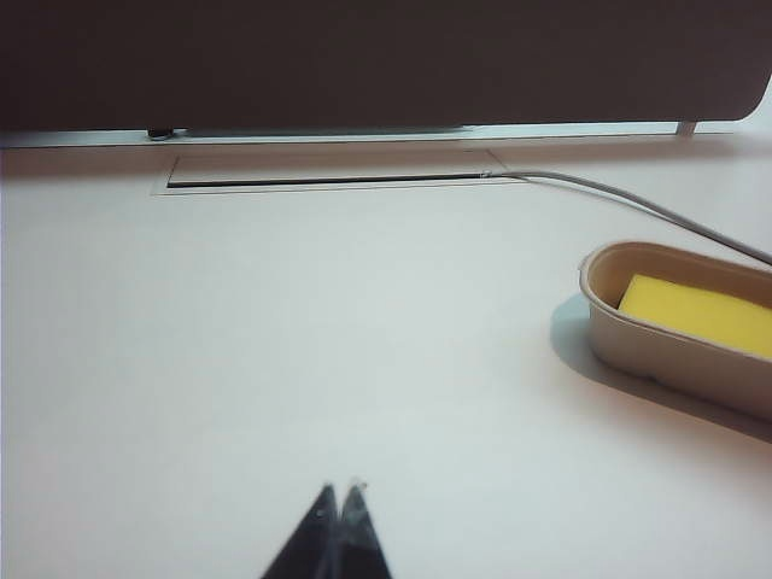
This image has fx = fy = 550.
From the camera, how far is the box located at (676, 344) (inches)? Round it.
About 12 inches.
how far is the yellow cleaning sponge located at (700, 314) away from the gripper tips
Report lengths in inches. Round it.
About 12 inches.
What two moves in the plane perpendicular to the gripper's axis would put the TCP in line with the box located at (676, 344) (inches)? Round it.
6 inches right, then 4 inches down.
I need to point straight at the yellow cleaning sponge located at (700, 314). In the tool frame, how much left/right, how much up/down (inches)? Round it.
8 inches right, then 4 inches down.
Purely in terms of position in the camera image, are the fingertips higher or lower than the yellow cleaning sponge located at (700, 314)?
Lower.
